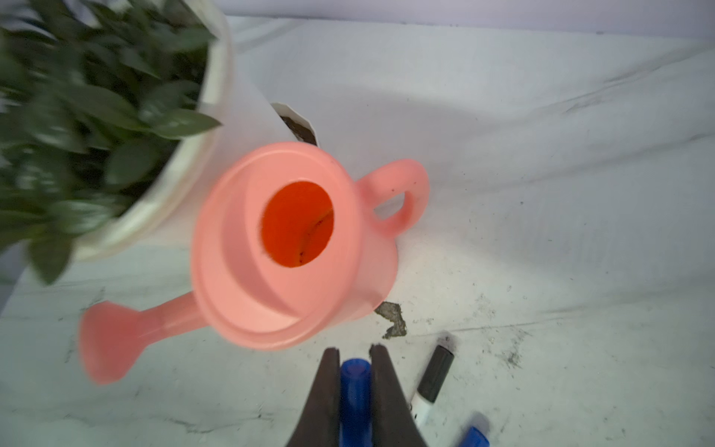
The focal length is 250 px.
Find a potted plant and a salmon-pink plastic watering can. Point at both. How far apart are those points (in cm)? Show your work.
Potted plant: at (108, 151), depth ~ 10.7 cm
Salmon-pink plastic watering can: at (301, 291), depth ~ 10.9 cm
Offset across the image ~ 10.0 cm
Depth offset = 10.9 - 10.7 = 0.2 cm
Straight-line distance = sqrt(offset across the image**2 + depth offset**2) = sqrt(10.0**2 + 0.2**2) = 10.0 cm
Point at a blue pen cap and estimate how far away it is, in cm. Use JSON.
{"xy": [356, 416], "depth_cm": 7.6}
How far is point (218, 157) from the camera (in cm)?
13.2
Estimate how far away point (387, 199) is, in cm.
12.7
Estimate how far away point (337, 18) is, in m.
0.31
